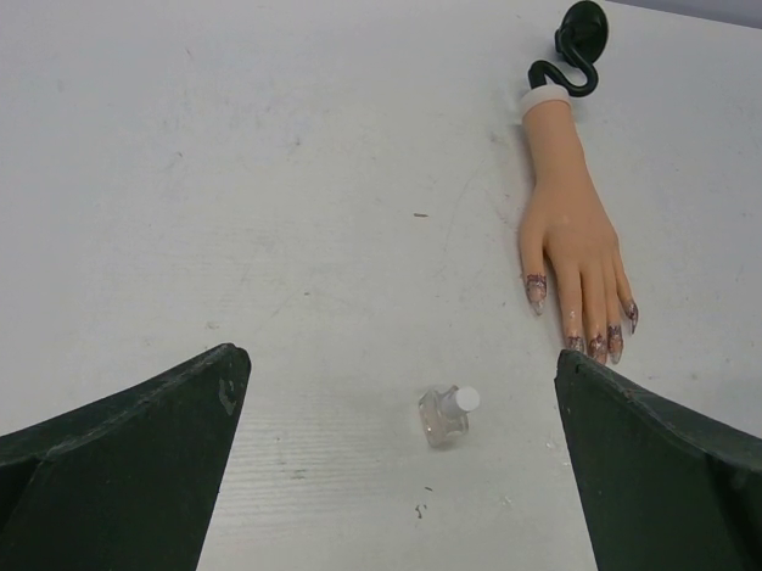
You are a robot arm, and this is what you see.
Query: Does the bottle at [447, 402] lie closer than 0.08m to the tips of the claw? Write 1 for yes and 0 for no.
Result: 0
